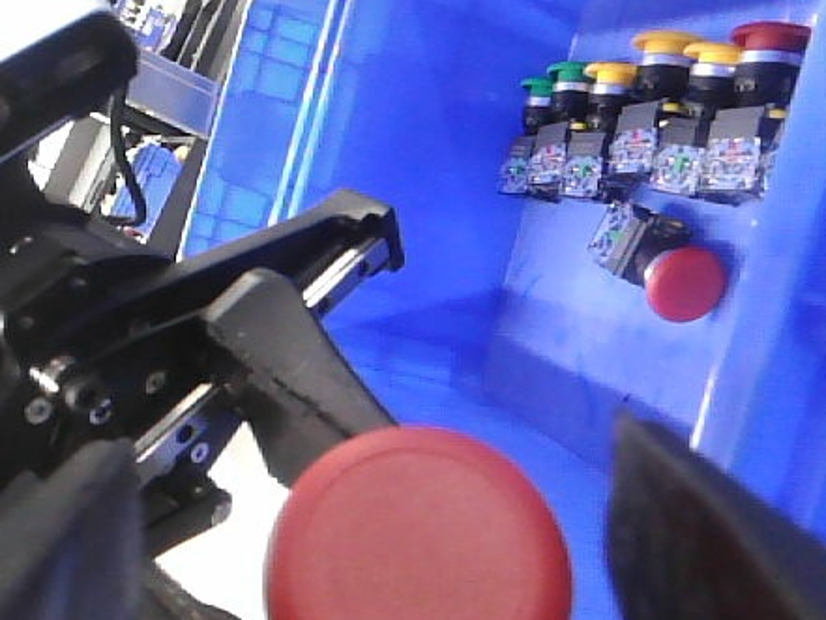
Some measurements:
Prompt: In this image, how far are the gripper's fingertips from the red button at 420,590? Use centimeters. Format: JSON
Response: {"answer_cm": 1.2}

